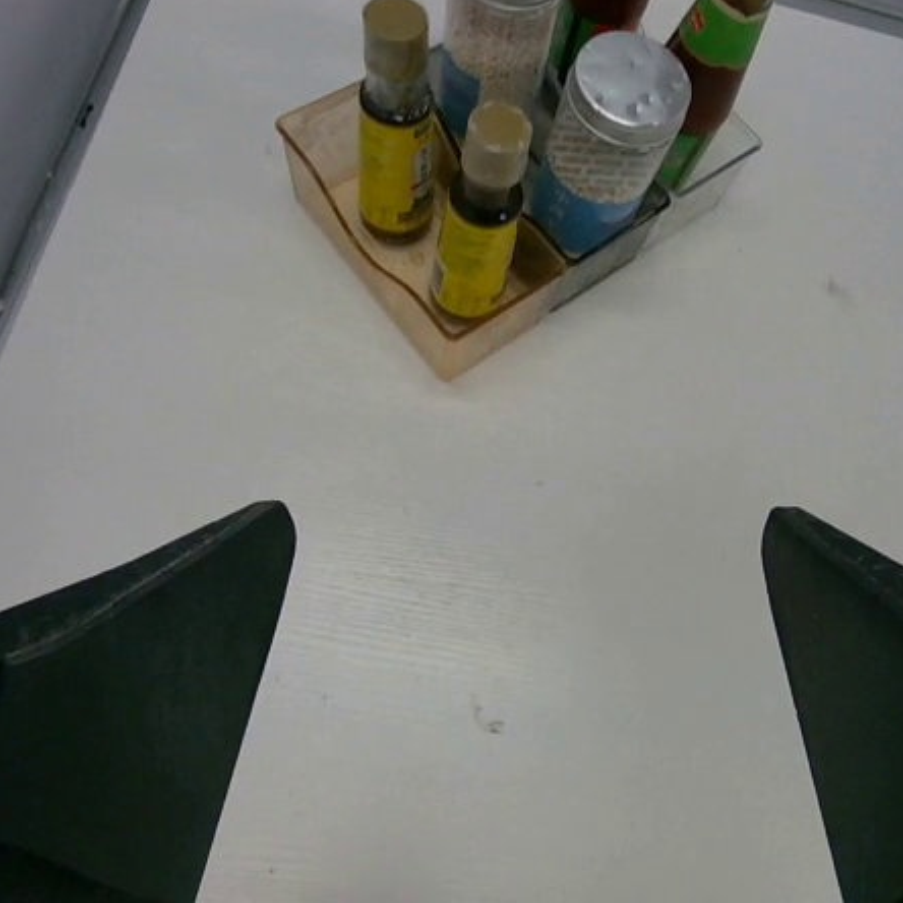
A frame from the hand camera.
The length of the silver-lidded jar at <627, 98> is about 11cm.
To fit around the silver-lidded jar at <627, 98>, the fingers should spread 5cm.
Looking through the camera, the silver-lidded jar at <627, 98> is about 36cm away.
